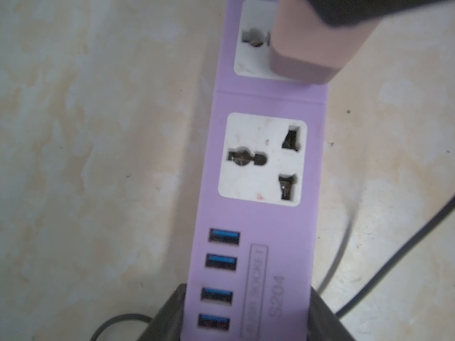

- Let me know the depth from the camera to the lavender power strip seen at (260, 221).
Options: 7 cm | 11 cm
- 7 cm
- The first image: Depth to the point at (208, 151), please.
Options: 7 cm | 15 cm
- 7 cm
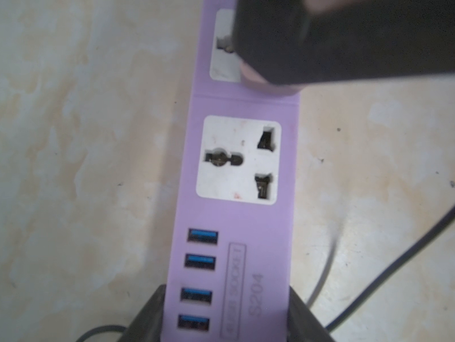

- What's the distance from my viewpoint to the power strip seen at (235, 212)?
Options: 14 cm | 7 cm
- 7 cm
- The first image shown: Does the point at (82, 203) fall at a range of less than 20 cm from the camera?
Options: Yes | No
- Yes
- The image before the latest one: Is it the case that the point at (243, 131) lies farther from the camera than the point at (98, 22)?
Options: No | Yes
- No
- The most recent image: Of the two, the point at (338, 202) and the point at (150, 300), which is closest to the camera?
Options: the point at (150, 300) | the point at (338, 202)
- the point at (150, 300)
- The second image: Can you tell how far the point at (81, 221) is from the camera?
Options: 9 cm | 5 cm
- 9 cm
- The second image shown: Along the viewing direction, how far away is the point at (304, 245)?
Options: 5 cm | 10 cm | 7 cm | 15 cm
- 10 cm
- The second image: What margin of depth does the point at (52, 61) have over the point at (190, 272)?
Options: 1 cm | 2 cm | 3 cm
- 3 cm
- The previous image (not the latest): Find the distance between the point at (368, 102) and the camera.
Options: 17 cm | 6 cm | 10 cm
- 10 cm
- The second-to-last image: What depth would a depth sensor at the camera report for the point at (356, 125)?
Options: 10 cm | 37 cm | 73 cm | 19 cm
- 10 cm
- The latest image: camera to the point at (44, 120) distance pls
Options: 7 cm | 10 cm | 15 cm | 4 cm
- 10 cm
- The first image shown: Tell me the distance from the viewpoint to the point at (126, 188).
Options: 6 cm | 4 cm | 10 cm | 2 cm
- 10 cm
